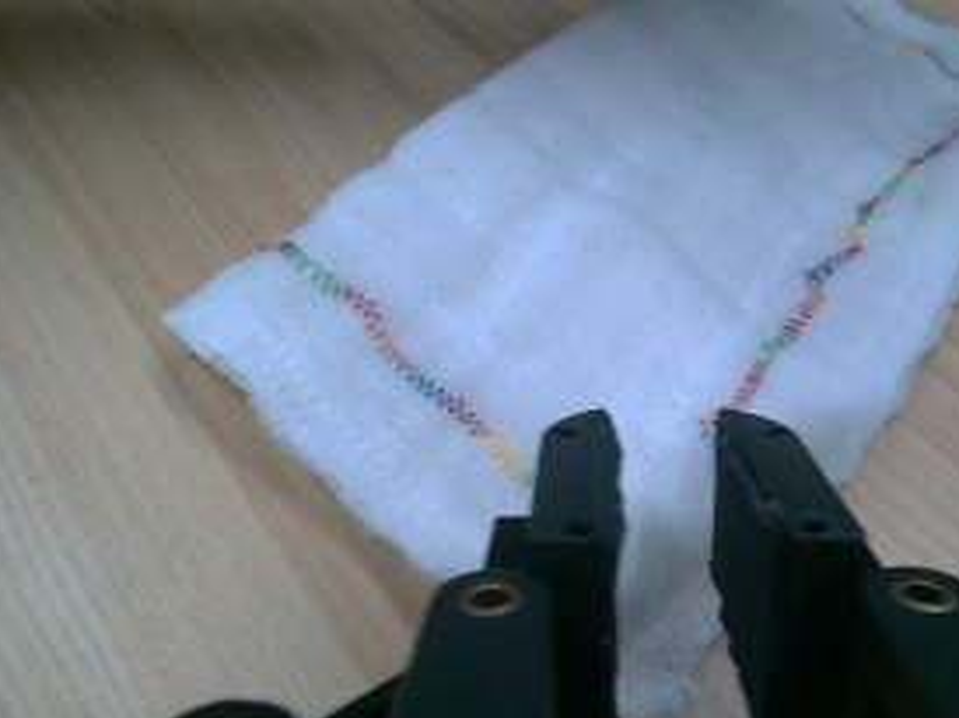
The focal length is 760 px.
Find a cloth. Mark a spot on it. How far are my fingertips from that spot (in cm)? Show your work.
Where the fingertips would meet: pixel (660, 478), depth ≈ 11.2 cm
Cloth: pixel (666, 236), depth ≈ 19.6 cm
Forward = object depth − fingertip depth = 19.6 − 11.2 = 8.4 cm
Right of the fingertips ≈ 0.8 cm
Down from the fingertips ≈ -5.6 cm
Total distance = √(forward² + right² + down²) = √(8.4² + 0.8² + (-5.6)²) = 10.1 cm
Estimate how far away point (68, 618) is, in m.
0.136
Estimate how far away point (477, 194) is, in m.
0.195
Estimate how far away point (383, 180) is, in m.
0.192
